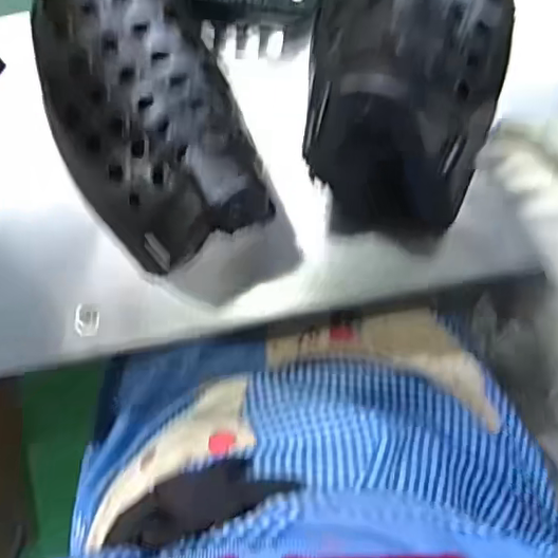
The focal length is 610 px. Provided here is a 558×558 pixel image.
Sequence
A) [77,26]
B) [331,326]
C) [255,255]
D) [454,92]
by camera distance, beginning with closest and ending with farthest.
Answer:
[454,92] < [77,26] < [255,255] < [331,326]

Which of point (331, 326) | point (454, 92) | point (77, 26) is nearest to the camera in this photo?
point (454, 92)

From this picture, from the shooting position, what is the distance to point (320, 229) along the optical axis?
1.430ft

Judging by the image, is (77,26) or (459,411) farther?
(459,411)

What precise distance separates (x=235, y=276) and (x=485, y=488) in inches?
7.98

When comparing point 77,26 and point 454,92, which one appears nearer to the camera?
point 454,92

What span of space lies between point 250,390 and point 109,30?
239 millimetres

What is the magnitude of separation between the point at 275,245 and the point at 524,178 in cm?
18.2

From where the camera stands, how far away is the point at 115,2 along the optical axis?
10.72 inches

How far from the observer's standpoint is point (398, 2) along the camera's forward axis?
0.238 m

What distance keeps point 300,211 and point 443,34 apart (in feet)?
0.679

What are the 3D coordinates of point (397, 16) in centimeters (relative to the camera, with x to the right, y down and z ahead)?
(4.6, -10.1, 23.5)

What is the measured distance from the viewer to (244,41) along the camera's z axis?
1.375 ft

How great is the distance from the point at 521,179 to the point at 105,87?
18.8cm

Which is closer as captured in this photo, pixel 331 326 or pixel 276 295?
pixel 276 295

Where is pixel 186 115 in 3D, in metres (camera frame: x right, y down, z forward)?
(-0.040, -0.070, 0.264)

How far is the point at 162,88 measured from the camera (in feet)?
0.885

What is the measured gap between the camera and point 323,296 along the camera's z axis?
0.439m

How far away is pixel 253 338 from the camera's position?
53.9 cm

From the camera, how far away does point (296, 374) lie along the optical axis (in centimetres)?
42.5

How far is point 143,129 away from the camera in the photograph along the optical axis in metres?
0.269

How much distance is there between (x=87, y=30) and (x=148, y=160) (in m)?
0.065

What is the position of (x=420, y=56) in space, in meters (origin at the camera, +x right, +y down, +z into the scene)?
(0.054, -0.085, 0.232)
